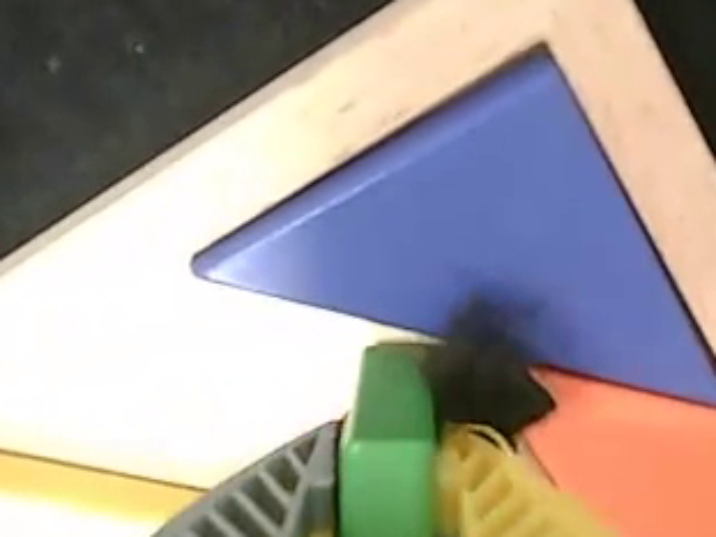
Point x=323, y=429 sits 12.3 cm from the camera.
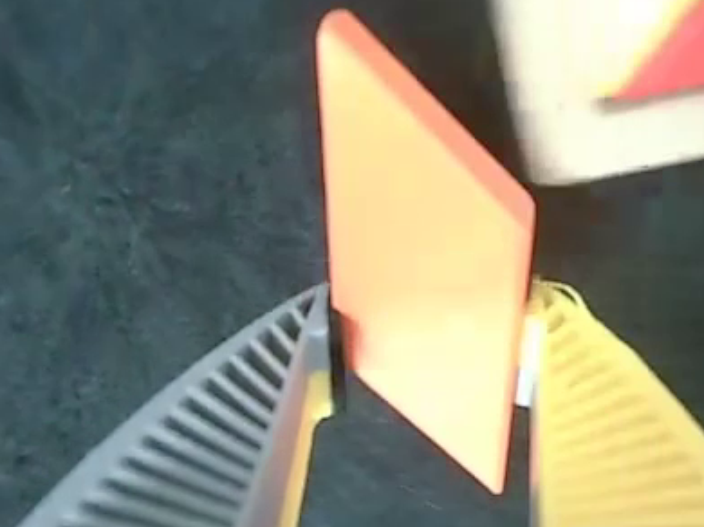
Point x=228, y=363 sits 11.0 cm from the camera.
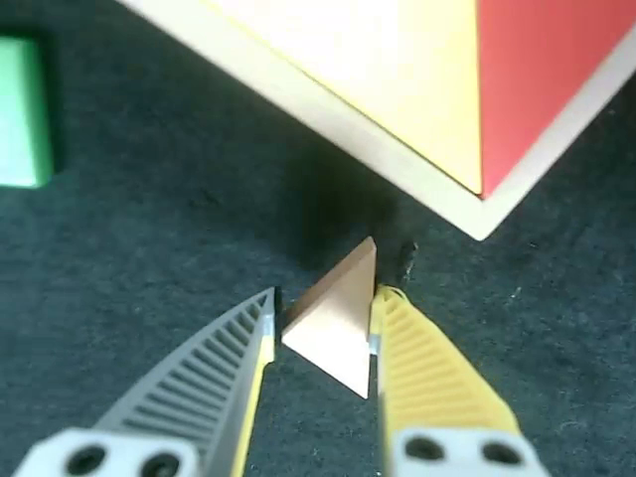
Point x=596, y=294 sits 15.1 cm from the camera.
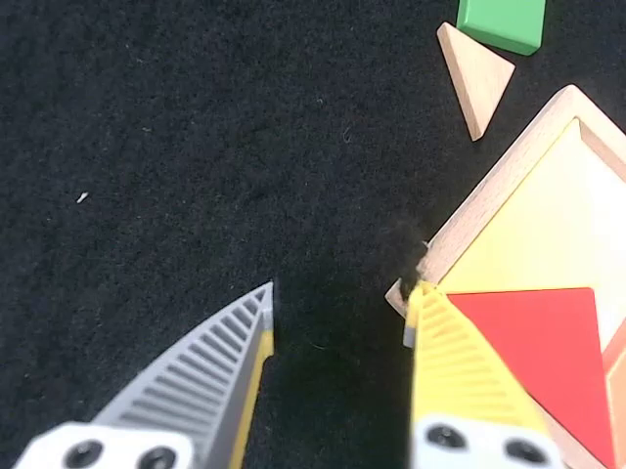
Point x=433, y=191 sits 17.3 cm from the camera.
